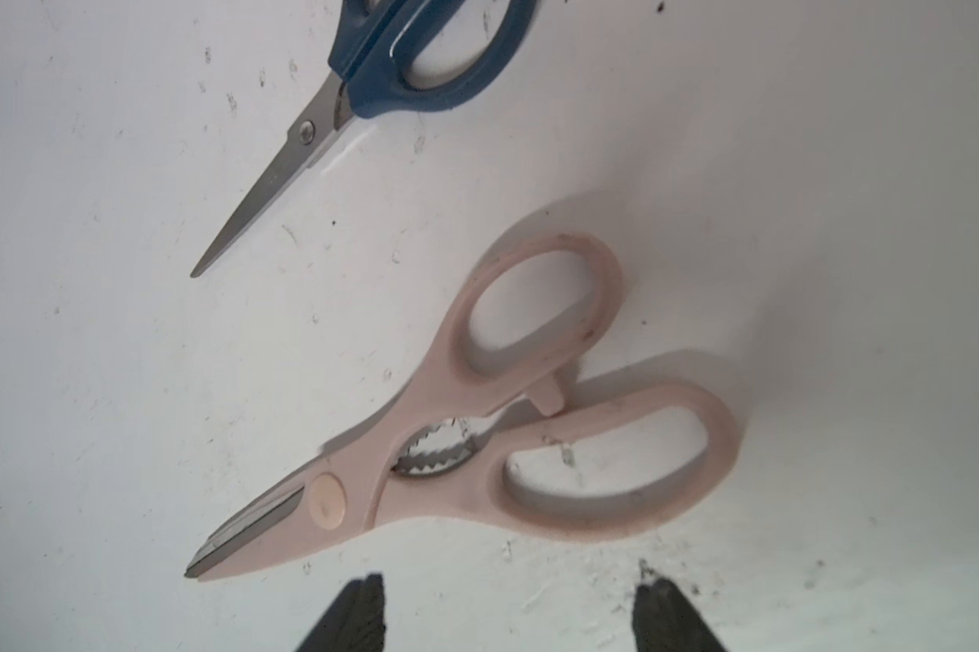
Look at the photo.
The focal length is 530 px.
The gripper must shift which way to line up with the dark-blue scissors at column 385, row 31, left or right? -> left
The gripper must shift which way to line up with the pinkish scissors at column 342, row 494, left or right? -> left
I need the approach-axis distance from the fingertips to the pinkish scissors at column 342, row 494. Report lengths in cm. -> 6.9 centimetres
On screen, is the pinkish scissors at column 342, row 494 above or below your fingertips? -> above
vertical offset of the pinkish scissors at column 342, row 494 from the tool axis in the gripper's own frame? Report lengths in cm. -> down: 4.4 centimetres
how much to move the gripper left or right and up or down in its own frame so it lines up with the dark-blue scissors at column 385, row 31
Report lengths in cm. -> left: 3.6 centimetres, then up: 8.7 centimetres
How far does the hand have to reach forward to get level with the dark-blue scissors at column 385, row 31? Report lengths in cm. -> 11.4 centimetres
